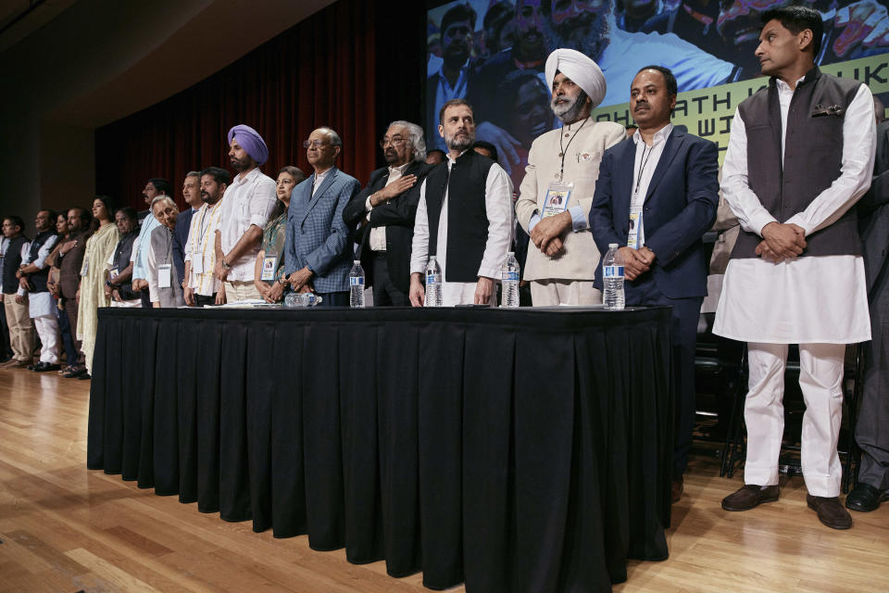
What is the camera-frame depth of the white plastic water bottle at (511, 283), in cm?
224.6
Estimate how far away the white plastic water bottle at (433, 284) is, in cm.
261.0
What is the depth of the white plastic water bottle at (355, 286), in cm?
292.8
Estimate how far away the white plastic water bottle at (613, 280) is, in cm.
188.1
